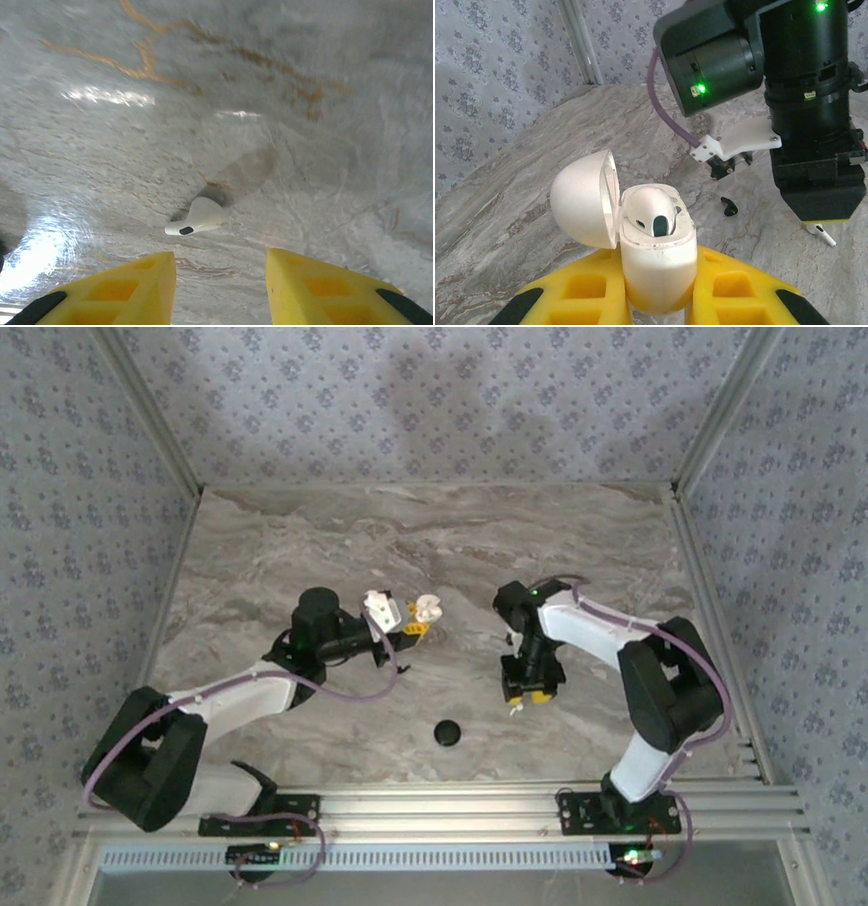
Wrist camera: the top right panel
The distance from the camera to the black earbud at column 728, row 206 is 13in.
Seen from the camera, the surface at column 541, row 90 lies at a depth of 26in.
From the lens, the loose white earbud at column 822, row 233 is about 11in away.
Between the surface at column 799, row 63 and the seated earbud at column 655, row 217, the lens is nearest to the seated earbud at column 655, row 217.
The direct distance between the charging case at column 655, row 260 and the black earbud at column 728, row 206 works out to 11in.
